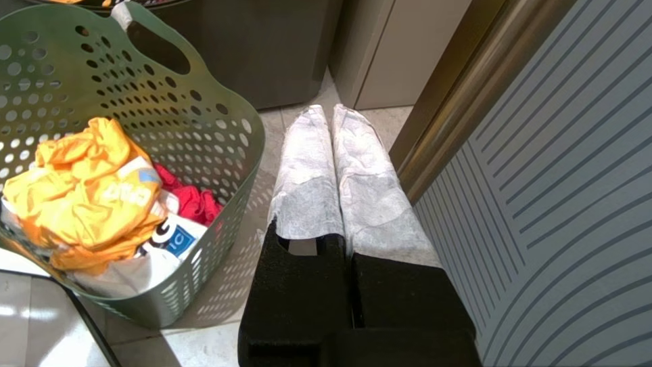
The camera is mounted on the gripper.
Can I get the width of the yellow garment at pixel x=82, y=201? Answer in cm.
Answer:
about 20.0 centimeters
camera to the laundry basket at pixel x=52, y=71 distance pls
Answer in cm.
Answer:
about 64.3 centimeters
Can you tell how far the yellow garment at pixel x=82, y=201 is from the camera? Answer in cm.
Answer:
about 63.2 centimeters
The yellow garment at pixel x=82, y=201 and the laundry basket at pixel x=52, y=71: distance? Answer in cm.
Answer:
about 19.7 centimeters
